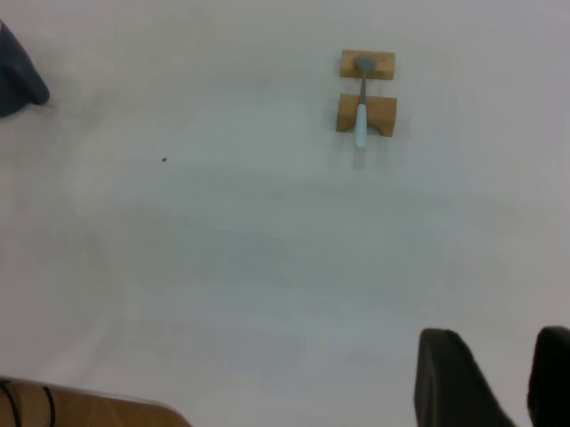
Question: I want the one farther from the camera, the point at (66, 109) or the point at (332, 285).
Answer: the point at (66, 109)

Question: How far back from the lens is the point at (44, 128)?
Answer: approximately 59 centimetres

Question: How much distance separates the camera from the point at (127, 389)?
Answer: approximately 45 centimetres

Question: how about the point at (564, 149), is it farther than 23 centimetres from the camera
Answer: yes

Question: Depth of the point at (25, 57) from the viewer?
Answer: approximately 58 centimetres

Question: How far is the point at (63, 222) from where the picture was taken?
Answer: approximately 53 centimetres

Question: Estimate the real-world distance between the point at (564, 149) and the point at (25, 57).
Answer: approximately 58 centimetres

